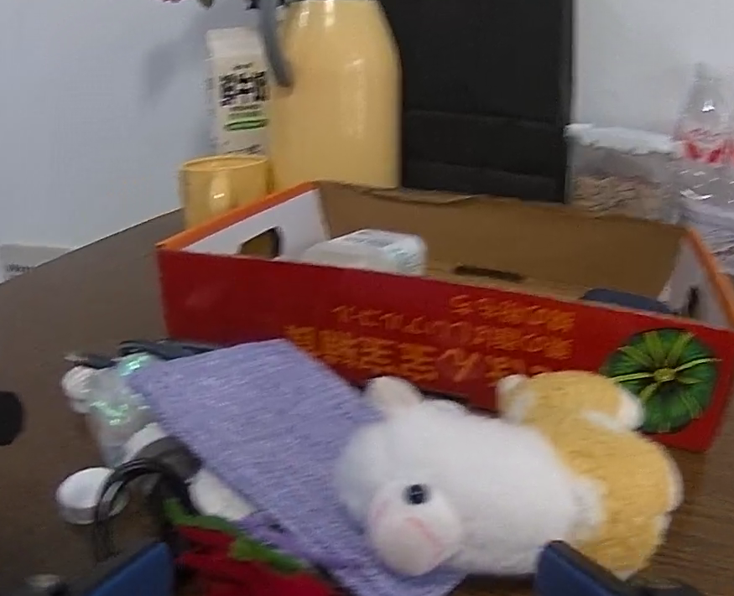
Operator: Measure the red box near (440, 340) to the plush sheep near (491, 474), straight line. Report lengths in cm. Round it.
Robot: 14
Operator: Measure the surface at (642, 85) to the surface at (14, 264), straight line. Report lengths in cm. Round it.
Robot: 133
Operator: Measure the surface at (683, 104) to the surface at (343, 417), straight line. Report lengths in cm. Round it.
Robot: 65
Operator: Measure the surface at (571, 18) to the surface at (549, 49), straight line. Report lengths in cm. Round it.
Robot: 6
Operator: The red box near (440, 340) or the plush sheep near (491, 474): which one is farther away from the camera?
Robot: red box
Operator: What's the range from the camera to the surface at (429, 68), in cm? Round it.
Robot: 70
